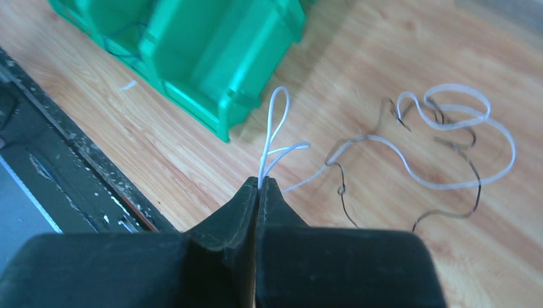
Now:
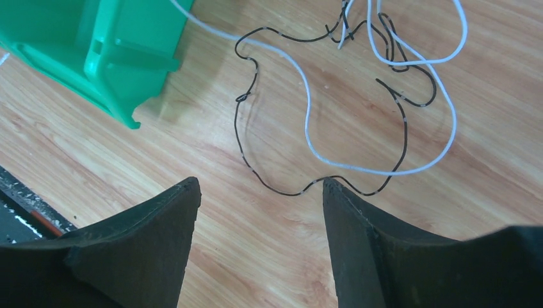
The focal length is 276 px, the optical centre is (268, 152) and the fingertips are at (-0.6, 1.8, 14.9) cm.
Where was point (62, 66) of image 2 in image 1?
[188, 97]
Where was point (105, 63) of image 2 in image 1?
[233, 103]
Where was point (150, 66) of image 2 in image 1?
[248, 105]
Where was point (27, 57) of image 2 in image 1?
[163, 88]
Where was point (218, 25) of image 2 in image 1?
[291, 83]
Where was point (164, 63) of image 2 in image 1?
[253, 103]
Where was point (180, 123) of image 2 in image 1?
[254, 143]
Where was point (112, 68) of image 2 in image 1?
[235, 107]
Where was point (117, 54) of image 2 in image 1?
[239, 98]
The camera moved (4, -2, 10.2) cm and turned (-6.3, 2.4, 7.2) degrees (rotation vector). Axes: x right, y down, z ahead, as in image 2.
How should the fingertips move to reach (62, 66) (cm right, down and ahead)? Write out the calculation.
Same point in image 1: (188, 97)
Lens distortion: small
With the camera's turn undone = (188, 97) rotated by (6.3, -2.4, -7.2) degrees = (164, 75)
Parallax in x = 164 − 62 = 102 px
Pixels from centre = 164 − 268 = -104 px
Depth = (focal length × move right − pixels from centre × move ahead) ÷ parallax = (276 × 4 − (-104) × 10.2) ÷ 102 = (1104 − (-1060.8)) ÷ 102 = 2164.8 ÷ 102 = 21.2 cm
Right of the camera ≈ -16.1 cm
Down from the camera ≈ -6.7 cm
From the fingertips = (right, down, depth) − fingertips = (-16.1, -6.7, 21.2) − (-0.6, 1.8, 14.9) = (-15.5, -8.5, 6.3) cm
Between the fingers? no
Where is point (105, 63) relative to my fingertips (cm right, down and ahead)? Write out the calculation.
Same point in image 1: (233, 103)
Lens distortion: small
With the camera's turn undone = (233, 103) rotated by (6.3, -2.4, -7.2) degrees = (212, 76)
Parallax in x = 212 − 105 = 107 px
Pixels from centre = 212 − 268 = -56 px
Depth = (focal length × move right − pixels from centre × move ahead) ÷ parallax = (276 × 4 − (-56) × 10.2) ÷ 107 = (1104 − (-571.2)) ÷ 107 = 1675.2 ÷ 107 = 15.7 cm
Right of the camera = (x − centre x) × depth ÷ focal length = (105 − 268) × 15.7 ÷ 276 = -9.3 cm
Down from the camera = (y − centre y) × depth ÷ focal length = (63 − 152) × 15.7 ÷ 276 = -5.1 cm
From the fingertips = (right, down, depth) − fingertips = (-9.3, -5.1, 15.7) − (-0.6, 1.8, 14.9) = (-8.7, -6.9, 0.8) cm
Between the fingers? no
